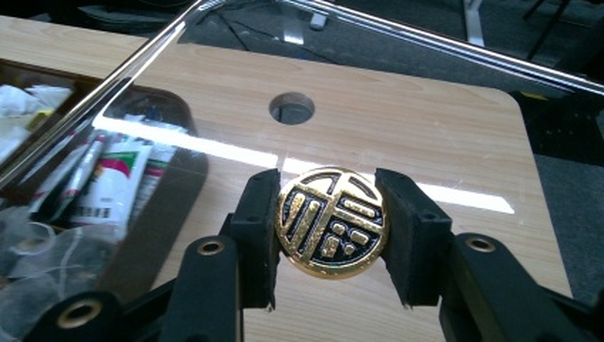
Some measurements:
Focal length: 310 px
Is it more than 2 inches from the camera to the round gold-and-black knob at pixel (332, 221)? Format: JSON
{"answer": true}
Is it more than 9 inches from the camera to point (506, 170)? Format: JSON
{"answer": true}
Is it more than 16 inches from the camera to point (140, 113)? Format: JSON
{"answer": false}
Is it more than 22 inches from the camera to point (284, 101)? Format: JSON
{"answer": false}
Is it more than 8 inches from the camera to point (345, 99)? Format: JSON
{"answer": true}
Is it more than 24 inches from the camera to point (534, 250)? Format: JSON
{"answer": false}
